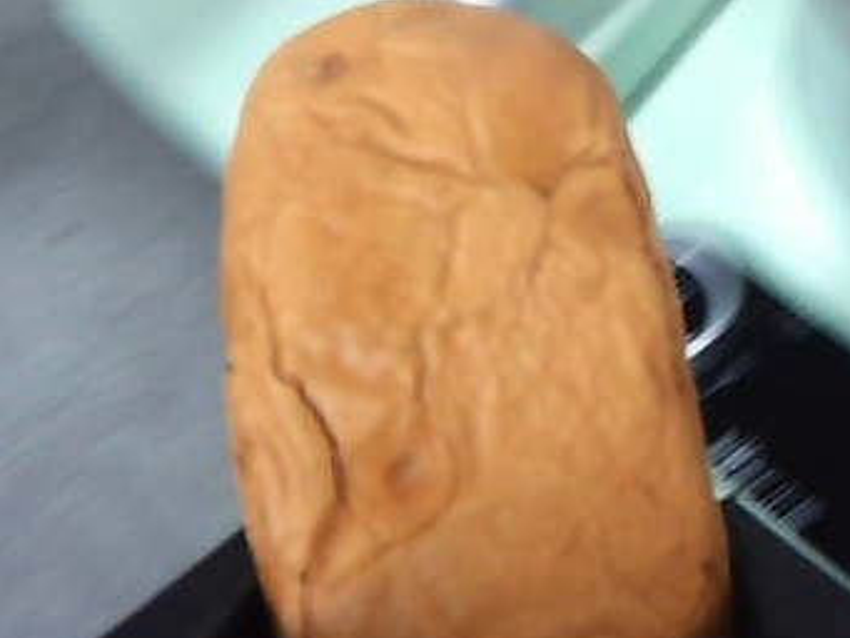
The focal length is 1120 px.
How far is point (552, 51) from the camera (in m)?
0.119
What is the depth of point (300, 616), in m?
0.098
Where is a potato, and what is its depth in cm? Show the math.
Pixel: (464, 412)
Endpoints: (236, 456), (694, 386)
Size in pixels = √((694 − 236)² + (456 − 386)²) = 463 px
Physical size ≈ 4.4 cm
Distance from the camera = focal length × physical size / size in pixels = 1120 × 4.4 / 463 = 10.6 cm
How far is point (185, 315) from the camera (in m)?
0.387
